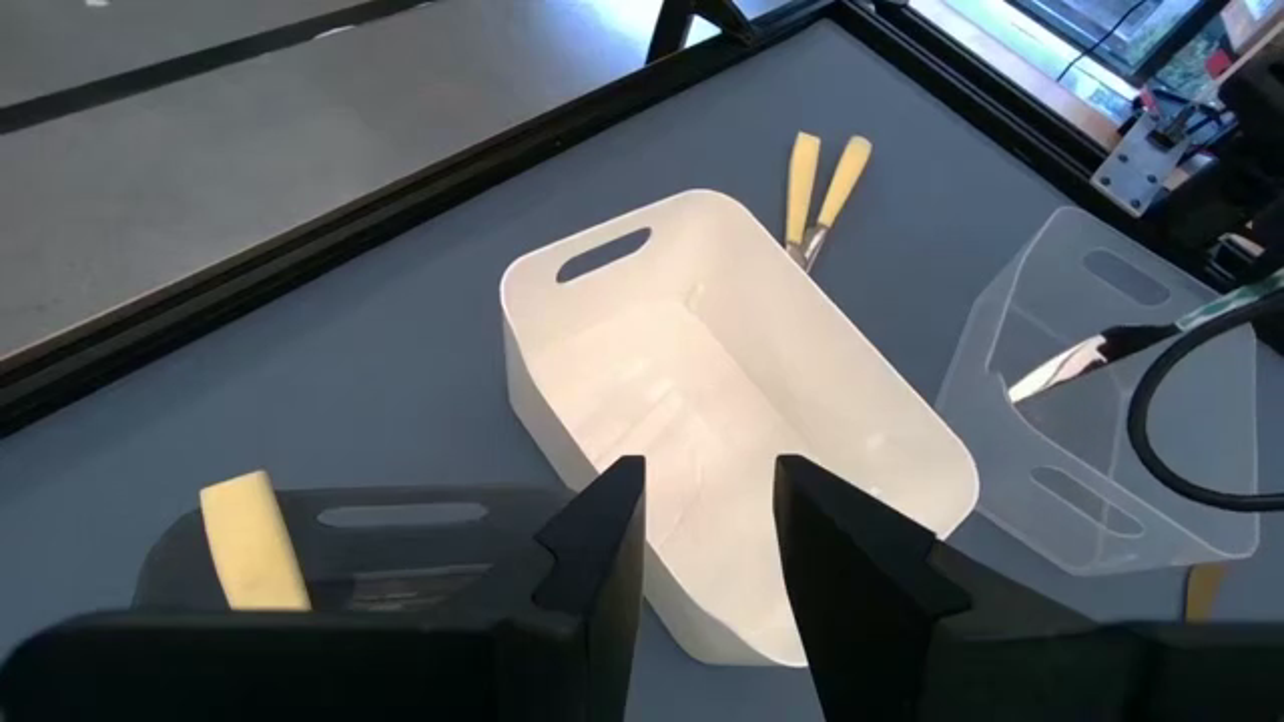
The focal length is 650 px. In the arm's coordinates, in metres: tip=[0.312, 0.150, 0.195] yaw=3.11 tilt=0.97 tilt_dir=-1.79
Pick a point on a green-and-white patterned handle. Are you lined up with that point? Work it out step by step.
Green-and-white patterned handle: at (1240, 297)
Spot straight below the gripper: (546, 671)
Error right in the image: about 0.352 m
Error up in the image: about 0.187 m
Image right, in the arm's axes = (cos(yaw), sin(yaw)) = (cos(3.11), sin(3.11)) = (-1.000, 0.032)
Image up, in the arm's axes = (-sin(yaw), cos(yaw)) = (-0.032, -1.000)
Move = error right * image right + error up * image up = 0.352 * (-1.000, 0.032) + 0.187 * (-0.032, -1.000) = (-0.358, -0.176) m
Target = tip + move = (0.312, 0.150) + (-0.358, -0.176) = (-0.046, -0.026) m
Length of the move = sqrt((-0.358)^2 + (-0.176)^2) = 0.399 m
Lined up (within 0.02 m)? 0.399 >= 0.02, so no
